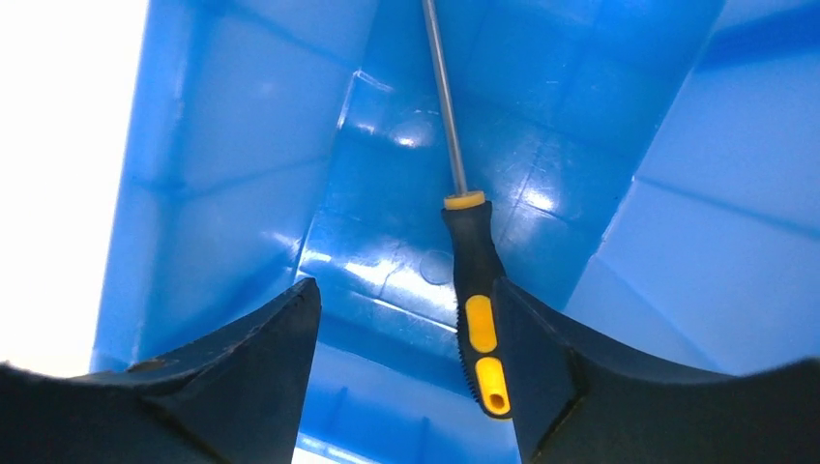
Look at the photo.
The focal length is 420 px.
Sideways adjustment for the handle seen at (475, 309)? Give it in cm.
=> 2.9cm right
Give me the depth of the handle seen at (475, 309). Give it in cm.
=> 17.7cm
